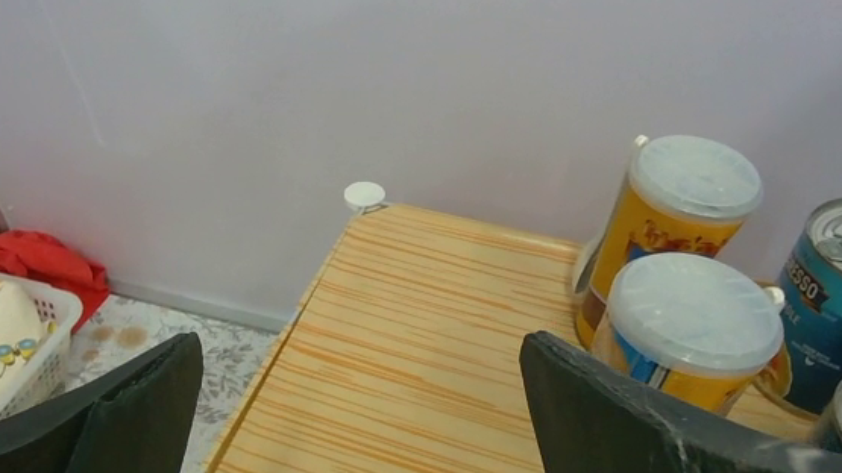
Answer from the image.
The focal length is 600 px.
**Question:** Do you disagree or agree: the gripper isn't to the left of the white lid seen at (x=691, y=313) in the wrist camera image.
**Answer:** disagree

**Question:** To bring the white lid and the gripper together by moving only the gripper, which way should it go in the camera view: right or left?
**Answer:** right

